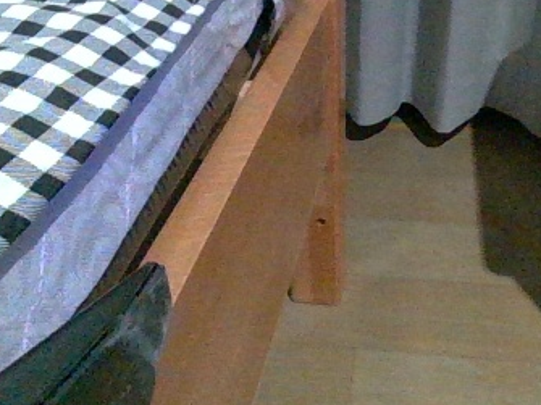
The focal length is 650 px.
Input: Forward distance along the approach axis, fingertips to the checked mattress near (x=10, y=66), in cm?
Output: 15.3 centimeters.
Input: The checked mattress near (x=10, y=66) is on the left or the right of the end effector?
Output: Left.
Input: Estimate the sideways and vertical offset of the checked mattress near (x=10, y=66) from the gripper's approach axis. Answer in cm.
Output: Left 14.5 centimeters; down 2.4 centimeters.
